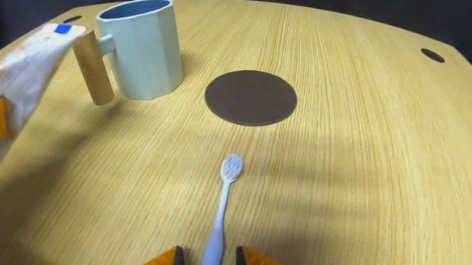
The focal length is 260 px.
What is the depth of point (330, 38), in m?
0.33
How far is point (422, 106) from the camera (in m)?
0.22
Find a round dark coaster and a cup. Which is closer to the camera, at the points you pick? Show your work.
Round dark coaster: at (250, 97), depth ≈ 23.8 cm
Cup: at (139, 49), depth ≈ 20.3 cm
Depths: 20.3 < 23.8
Answer: cup
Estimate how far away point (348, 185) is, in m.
0.16
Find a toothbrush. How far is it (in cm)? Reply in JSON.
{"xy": [216, 222], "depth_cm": 15.1}
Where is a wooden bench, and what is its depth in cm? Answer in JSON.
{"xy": [374, 166], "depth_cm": 17.2}
